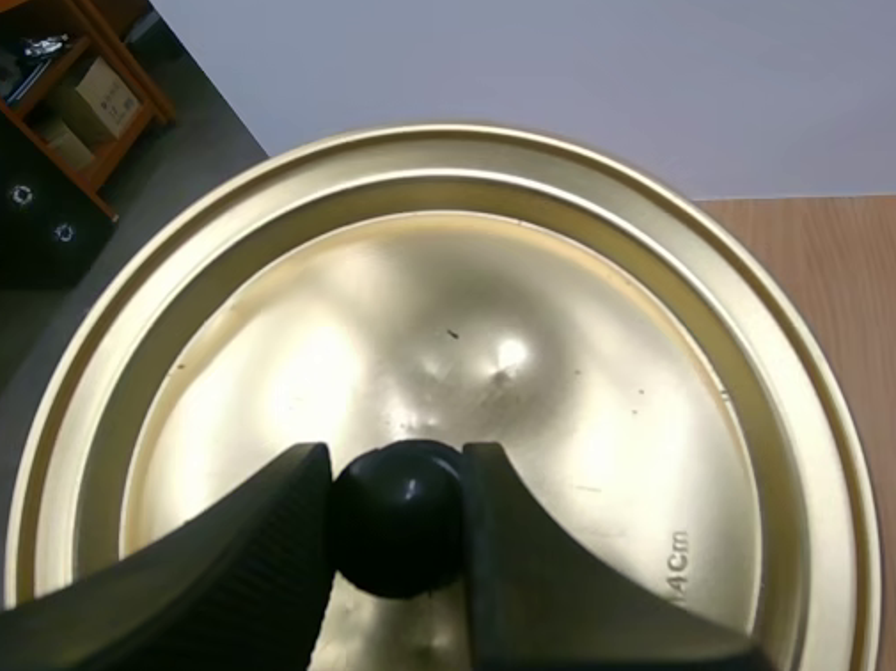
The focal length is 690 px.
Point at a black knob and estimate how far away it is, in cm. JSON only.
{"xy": [398, 497], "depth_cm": 11.5}
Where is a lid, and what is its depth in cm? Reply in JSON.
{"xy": [456, 284], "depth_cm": 15.0}
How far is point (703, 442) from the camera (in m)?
0.135
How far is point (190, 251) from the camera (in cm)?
14.9
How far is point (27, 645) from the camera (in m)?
0.057
